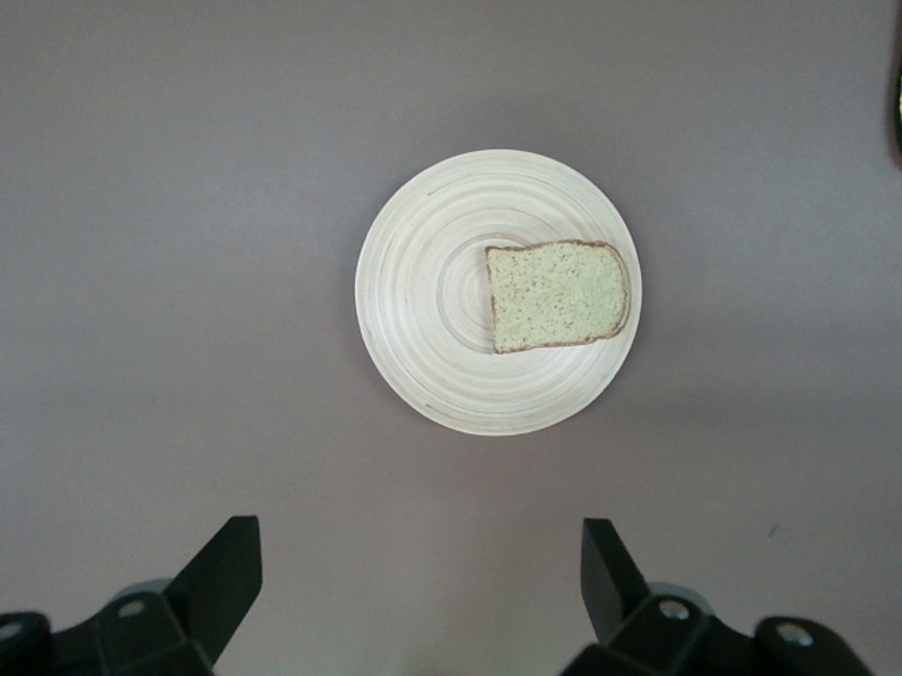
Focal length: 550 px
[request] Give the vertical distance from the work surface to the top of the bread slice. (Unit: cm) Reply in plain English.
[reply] Its top is 5.0 cm up.
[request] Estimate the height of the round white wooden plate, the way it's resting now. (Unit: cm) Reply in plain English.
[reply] It stands 3.9 cm high.
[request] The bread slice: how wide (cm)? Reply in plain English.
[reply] It's about 14.1 cm across.
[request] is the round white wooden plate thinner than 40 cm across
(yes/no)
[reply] Yes
